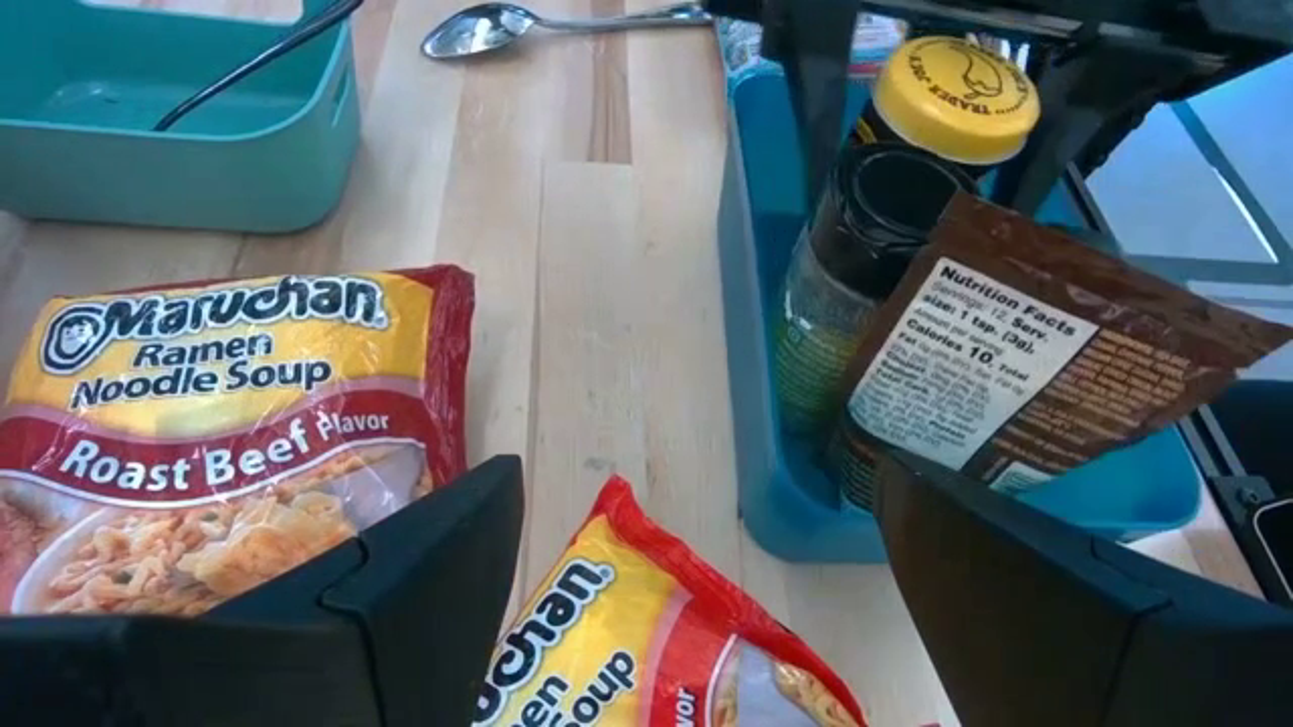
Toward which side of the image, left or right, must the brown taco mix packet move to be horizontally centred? left
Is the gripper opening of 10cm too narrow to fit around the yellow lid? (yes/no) no
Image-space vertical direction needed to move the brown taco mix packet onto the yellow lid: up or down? up
